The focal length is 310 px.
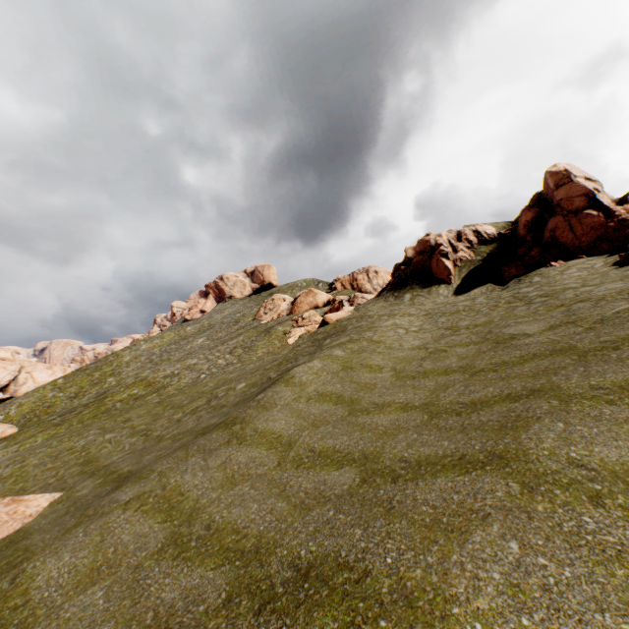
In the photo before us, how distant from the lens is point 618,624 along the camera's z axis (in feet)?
8.77

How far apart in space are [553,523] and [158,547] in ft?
23.2

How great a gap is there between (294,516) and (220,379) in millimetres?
28342

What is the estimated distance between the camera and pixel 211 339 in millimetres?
70562

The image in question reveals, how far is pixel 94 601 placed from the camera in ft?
18.0

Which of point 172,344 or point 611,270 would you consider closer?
point 611,270

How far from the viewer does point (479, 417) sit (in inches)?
293

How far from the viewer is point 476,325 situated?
1692 cm

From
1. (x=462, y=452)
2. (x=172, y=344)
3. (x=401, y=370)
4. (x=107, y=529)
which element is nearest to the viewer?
(x=462, y=452)

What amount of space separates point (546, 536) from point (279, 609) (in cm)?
322

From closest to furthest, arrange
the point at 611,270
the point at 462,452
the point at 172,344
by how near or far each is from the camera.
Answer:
the point at 462,452, the point at 611,270, the point at 172,344

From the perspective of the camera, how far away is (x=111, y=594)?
5.54 m

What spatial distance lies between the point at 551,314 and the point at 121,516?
56.2ft

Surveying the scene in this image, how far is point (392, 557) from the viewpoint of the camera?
3.96 m

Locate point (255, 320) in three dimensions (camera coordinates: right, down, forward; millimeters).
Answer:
(-14428, 1550, 76312)

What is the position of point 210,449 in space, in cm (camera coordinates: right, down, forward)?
(-349, 455, 1059)

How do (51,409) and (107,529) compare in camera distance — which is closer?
(107,529)

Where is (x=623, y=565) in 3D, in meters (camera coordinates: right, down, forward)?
(3.06, 2.49, 3.11)

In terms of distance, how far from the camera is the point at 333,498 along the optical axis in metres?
6.14

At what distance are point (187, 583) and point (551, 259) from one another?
28559mm

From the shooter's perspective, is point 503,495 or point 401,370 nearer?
point 503,495

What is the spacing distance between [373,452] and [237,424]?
20.5 feet

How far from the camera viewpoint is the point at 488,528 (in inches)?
151
